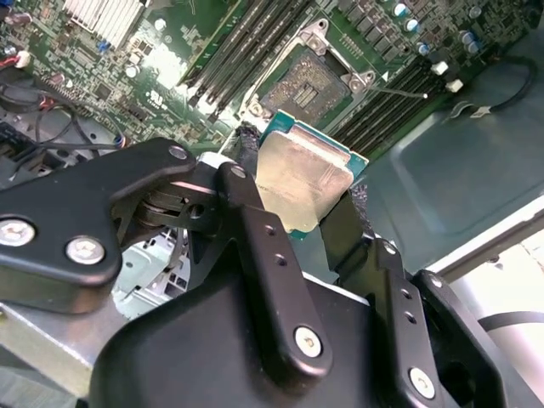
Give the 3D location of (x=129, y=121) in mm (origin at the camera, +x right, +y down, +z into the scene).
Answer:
(-127, -73, 302)

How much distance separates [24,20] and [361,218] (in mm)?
298

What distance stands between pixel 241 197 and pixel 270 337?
1.84 inches

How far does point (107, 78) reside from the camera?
0.282 m

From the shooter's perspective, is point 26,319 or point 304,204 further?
point 304,204

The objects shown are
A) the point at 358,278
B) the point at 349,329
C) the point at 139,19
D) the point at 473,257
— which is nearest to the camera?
the point at 349,329

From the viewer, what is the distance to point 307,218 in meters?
0.157

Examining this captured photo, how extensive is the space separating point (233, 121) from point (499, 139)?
20.1 cm

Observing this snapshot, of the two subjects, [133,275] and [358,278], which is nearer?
[358,278]

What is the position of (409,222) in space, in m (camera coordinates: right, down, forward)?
(0.097, 0.014, 0.235)

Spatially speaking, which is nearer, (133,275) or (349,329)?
(349,329)

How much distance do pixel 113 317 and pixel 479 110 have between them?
27.3cm

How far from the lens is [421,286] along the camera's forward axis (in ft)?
0.362

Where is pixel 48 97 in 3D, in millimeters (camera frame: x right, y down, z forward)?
(-191, -90, 287)

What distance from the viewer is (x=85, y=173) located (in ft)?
0.256

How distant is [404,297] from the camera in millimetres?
91

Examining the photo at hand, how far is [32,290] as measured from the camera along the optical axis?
0.183 feet

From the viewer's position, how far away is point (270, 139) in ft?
0.443

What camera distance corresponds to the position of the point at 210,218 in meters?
0.107

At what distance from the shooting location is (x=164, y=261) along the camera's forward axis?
0.283m

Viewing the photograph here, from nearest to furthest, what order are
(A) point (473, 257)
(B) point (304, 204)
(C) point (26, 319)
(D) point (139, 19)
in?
(C) point (26, 319)
(B) point (304, 204)
(A) point (473, 257)
(D) point (139, 19)

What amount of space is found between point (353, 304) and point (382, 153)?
0.245 meters

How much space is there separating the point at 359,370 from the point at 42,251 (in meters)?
0.065
